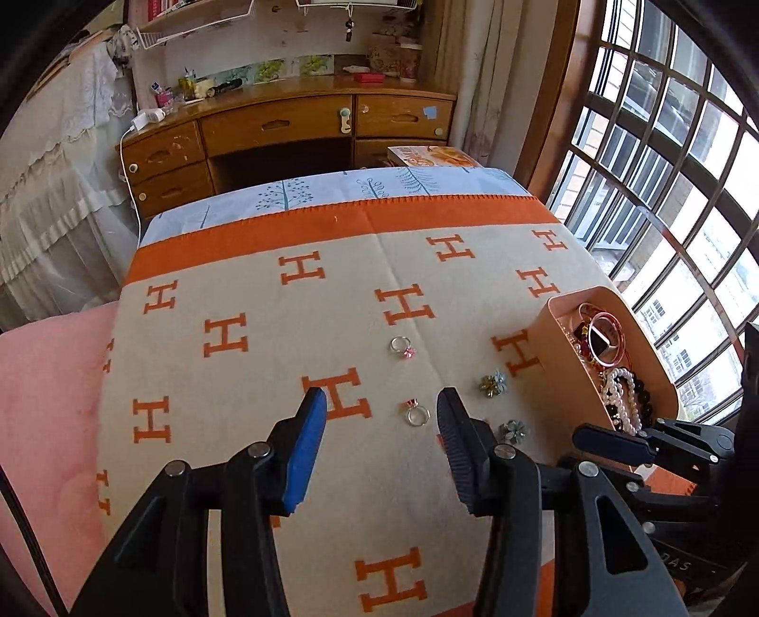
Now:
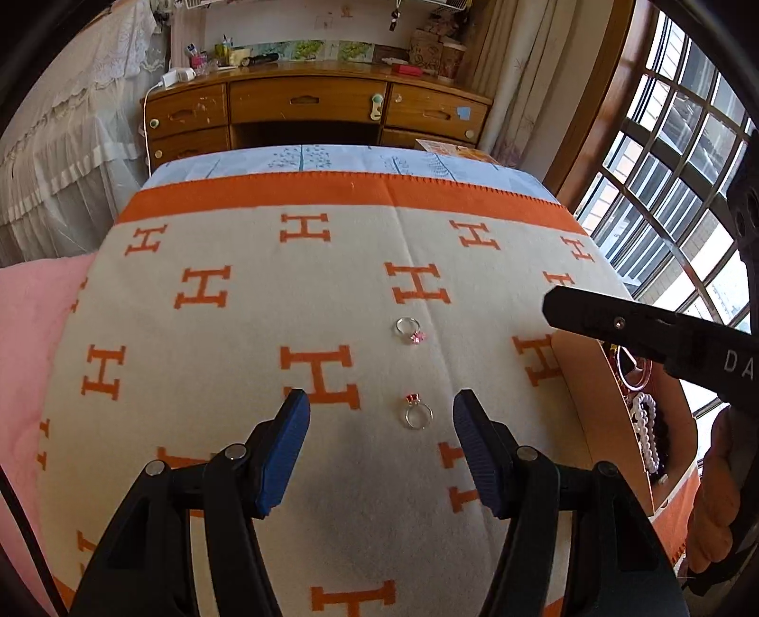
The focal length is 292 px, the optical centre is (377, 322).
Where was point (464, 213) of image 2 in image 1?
[438, 228]
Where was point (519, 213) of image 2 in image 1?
[491, 215]
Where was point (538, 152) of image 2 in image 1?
[507, 137]
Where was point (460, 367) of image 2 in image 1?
[448, 371]
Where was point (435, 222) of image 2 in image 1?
[413, 242]
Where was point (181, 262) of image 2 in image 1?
[199, 315]
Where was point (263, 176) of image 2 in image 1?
[254, 220]
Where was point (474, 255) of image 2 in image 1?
[451, 267]
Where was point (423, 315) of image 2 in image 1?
[412, 332]
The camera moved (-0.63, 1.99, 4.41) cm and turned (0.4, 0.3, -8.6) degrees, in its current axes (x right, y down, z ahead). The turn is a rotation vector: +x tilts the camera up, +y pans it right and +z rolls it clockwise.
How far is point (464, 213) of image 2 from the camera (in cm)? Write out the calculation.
Same point in image 1: (438, 228)
Lens distortion: too large to triangulate
Depth ≈ 31.0 cm
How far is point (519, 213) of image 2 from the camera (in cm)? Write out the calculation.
Same point in image 1: (491, 215)
Lens distortion: too large to triangulate
Depth ≈ 34.1 cm
